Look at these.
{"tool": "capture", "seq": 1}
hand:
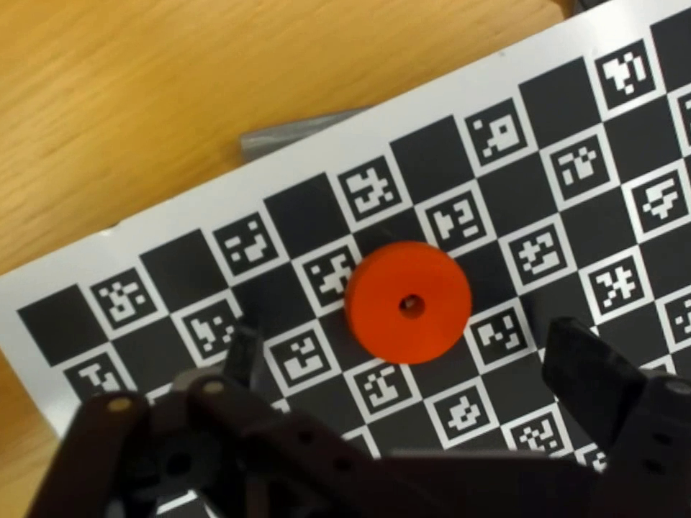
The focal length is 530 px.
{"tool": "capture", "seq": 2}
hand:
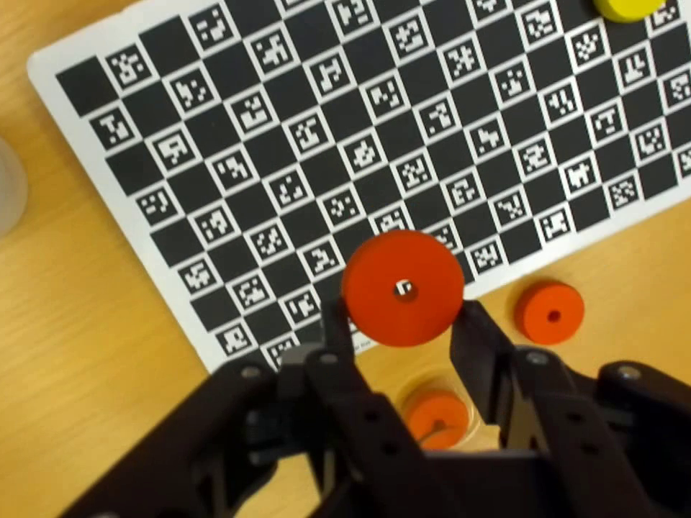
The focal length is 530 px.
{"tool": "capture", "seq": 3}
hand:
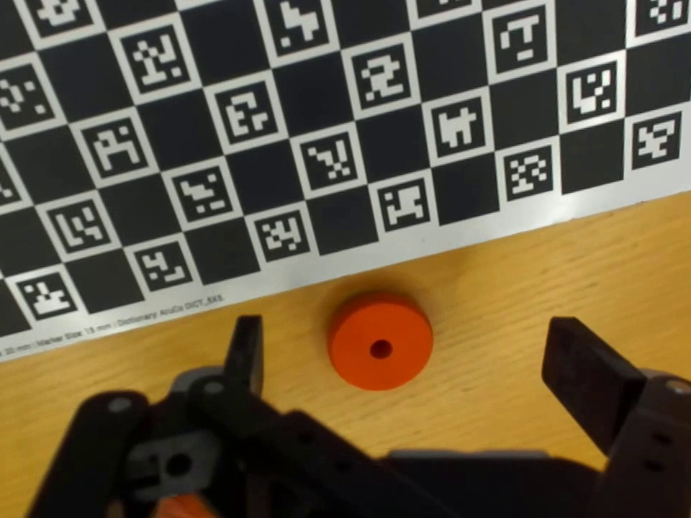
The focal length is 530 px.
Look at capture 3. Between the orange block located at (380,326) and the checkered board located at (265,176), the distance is 0.065 meters.
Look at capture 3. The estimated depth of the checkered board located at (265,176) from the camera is 0.161 meters.
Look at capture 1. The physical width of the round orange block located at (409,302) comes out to 0.037 meters.
